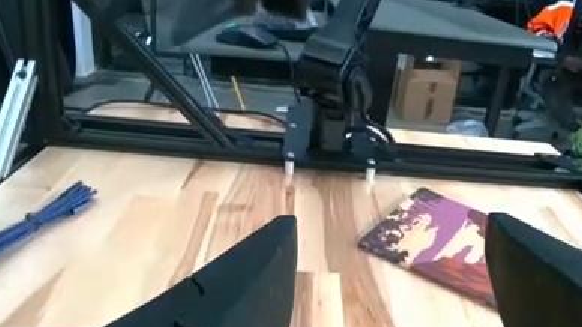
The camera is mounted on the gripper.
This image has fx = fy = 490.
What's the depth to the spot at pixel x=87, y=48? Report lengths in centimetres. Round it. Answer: 334 centimetres.
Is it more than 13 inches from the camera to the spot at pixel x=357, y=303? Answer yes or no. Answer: Yes.
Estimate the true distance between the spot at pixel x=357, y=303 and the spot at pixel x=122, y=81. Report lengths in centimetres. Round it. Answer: 315 centimetres.
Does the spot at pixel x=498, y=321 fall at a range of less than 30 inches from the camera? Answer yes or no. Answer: Yes.
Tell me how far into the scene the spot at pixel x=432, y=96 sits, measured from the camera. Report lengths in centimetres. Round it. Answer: 329 centimetres.
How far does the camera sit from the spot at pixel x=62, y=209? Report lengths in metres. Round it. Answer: 0.50 metres.
